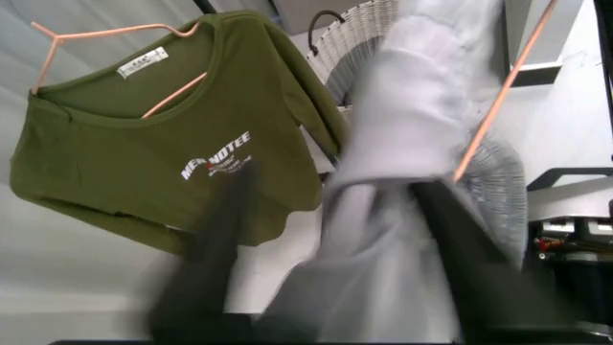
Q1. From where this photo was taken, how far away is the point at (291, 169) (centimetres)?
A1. Around 67.2 centimetres.

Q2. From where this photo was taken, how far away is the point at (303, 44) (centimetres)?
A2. Around 170.1 centimetres.

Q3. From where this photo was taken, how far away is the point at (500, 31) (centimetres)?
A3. Around 123.2 centimetres.

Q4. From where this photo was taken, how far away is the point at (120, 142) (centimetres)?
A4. Around 42.8 centimetres.

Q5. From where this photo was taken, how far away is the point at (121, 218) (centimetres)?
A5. Around 51.5 centimetres.

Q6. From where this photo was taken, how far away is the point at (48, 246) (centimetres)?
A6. Around 82.4 centimetres.

